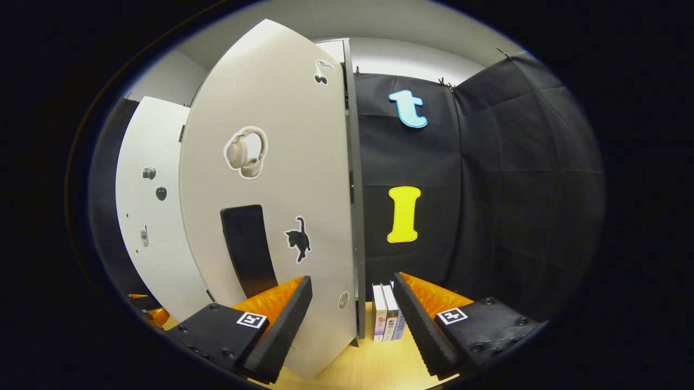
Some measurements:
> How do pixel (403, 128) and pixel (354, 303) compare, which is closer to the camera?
pixel (354, 303)
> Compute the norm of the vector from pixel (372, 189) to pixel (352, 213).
47.4 centimetres
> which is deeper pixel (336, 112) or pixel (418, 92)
pixel (418, 92)
